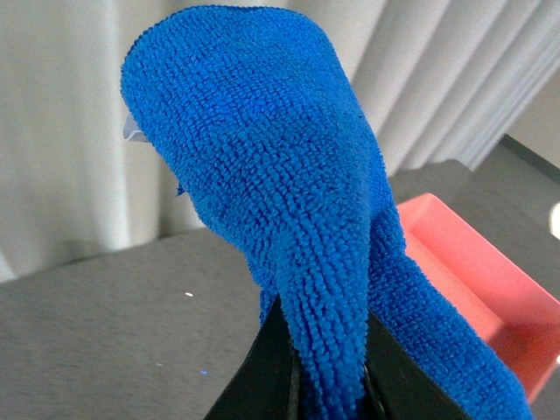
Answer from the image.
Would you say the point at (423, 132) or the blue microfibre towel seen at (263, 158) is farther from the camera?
the point at (423, 132)
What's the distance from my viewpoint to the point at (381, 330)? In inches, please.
about 3 inches
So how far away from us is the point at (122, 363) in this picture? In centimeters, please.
about 43 centimeters
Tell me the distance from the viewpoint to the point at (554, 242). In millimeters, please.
about 820 millimeters
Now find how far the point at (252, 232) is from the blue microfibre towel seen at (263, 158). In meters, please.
about 0.02 meters
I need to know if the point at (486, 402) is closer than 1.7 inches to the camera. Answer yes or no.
no
